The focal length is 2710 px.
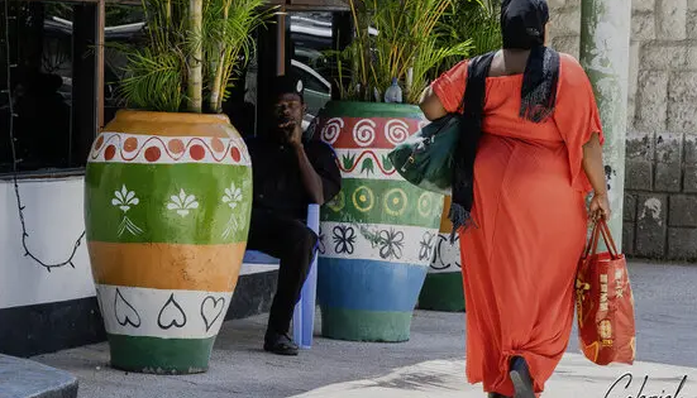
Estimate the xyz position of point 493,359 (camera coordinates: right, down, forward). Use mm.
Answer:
(530, 585, 9849)

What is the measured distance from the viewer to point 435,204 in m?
12.6

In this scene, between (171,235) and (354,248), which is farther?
(354,248)

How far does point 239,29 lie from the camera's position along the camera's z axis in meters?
10.9

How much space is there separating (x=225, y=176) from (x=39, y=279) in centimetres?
106

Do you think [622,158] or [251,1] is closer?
[251,1]

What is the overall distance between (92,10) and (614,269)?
3.14 metres

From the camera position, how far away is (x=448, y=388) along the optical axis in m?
10.7

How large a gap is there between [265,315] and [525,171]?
4.29 m

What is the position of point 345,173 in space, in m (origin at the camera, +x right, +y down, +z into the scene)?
(-0.01, -0.12, 12.42)

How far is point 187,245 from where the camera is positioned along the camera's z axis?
411 inches

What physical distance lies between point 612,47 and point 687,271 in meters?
4.59

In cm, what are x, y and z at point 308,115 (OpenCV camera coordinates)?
(-22, -45, 1453)

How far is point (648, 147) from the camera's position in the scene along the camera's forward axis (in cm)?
1886

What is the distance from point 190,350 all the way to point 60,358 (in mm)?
716

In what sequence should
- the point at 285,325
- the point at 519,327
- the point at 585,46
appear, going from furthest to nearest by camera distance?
the point at 585,46 > the point at 285,325 > the point at 519,327

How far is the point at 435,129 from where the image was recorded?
10055 mm

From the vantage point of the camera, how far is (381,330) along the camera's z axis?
12.6 metres

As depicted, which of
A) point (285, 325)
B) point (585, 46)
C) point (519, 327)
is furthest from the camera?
point (585, 46)

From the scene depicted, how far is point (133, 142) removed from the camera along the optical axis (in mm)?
10400

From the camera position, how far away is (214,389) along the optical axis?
10.3 metres

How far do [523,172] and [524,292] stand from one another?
17.0 inches

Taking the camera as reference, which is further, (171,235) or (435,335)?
(435,335)
